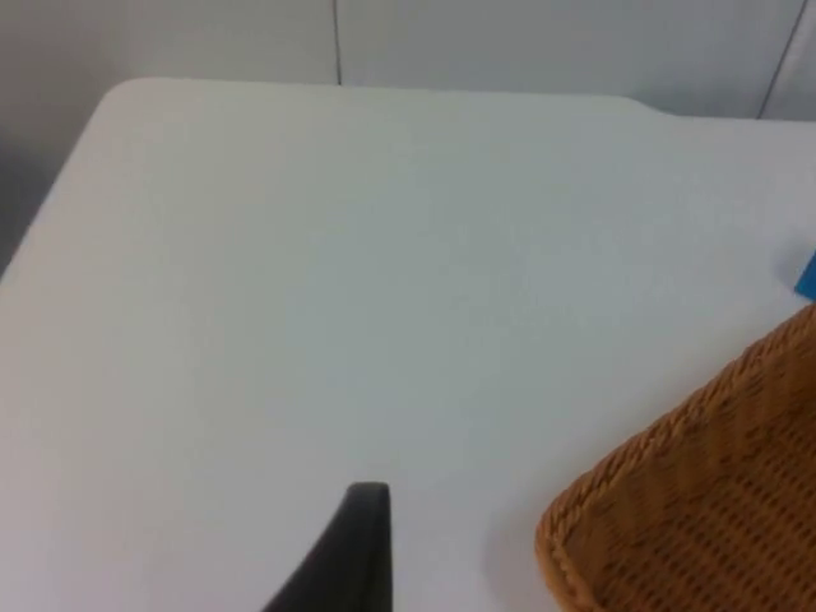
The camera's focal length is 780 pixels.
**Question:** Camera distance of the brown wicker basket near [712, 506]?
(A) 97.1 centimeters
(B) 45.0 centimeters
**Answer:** (B)

